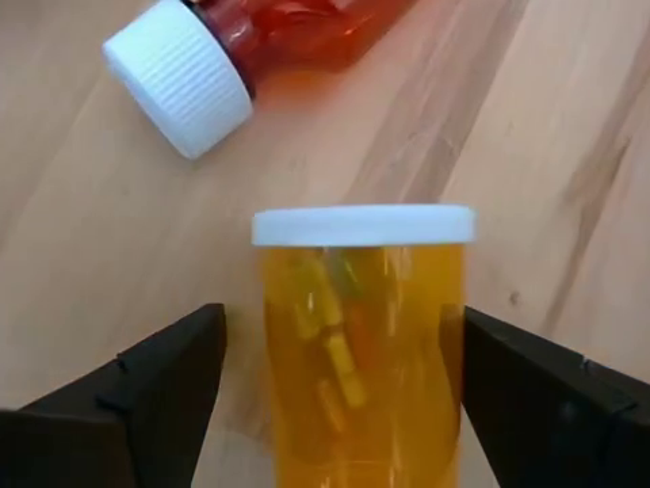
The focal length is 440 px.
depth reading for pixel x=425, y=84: 12 cm.
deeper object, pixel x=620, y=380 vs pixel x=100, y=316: Pixel x=100, y=316.
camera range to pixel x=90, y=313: 10 cm.
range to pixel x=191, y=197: 11 cm.
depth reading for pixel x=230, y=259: 11 cm.
